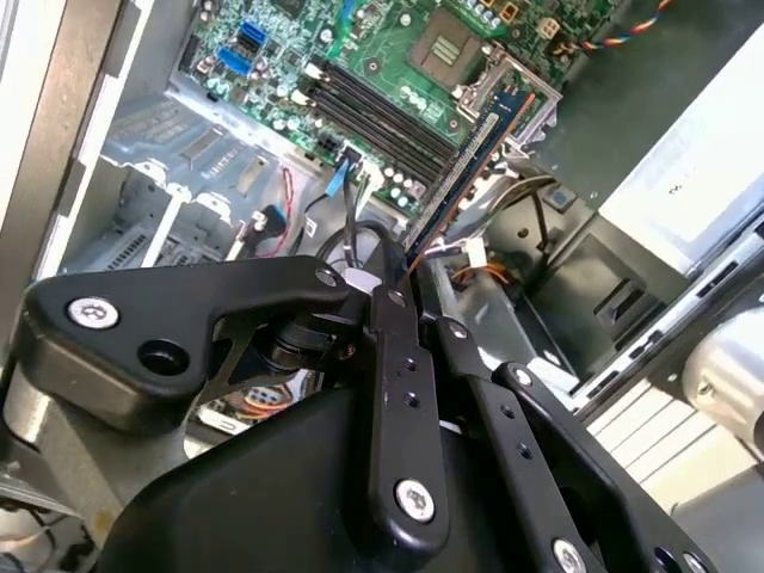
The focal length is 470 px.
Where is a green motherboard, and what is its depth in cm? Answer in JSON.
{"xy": [404, 56], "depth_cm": 34.5}
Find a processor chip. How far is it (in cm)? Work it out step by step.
Location: (447, 50)
Edge pixels: (424, 33), (471, 67)
Size in the image = sqrt((471 - 424)^2 + (67 - 33)^2) = 58 px
True size: about 4.3 cm
Depth = focal length * true size / size in the image = 470 * 4.3 / 58 = 34.8 cm
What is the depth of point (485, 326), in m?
0.375
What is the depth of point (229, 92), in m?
0.348
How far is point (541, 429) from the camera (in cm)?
10.4
